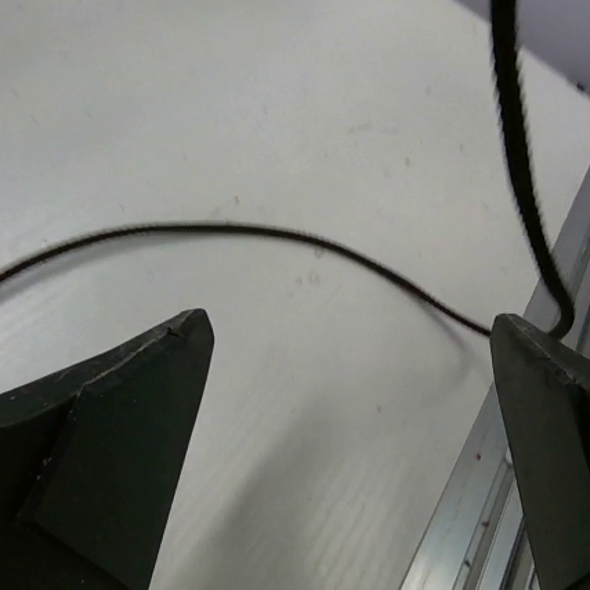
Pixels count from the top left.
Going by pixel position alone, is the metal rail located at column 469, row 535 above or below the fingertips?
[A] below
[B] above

A

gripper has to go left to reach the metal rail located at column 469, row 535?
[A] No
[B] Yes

A

